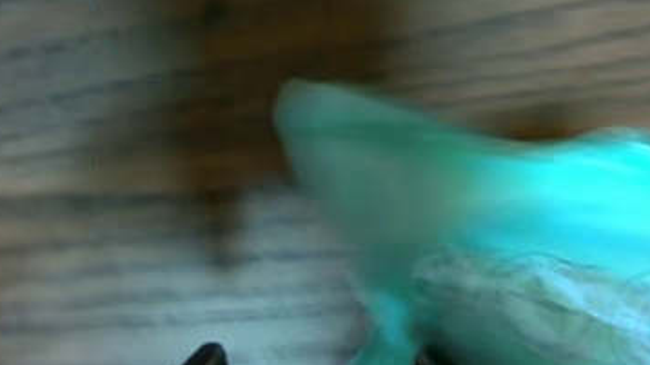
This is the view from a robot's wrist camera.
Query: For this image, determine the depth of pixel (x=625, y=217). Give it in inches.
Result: About 4 inches from the camera.
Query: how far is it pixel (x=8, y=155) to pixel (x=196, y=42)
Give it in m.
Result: About 0.04 meters, straight-line.
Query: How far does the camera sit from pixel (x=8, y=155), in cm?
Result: About 10 centimeters.
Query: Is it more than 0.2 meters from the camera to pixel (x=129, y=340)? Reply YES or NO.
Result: NO
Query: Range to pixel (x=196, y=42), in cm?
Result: 10 centimeters or so.
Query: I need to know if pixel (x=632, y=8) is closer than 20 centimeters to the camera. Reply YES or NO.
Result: YES
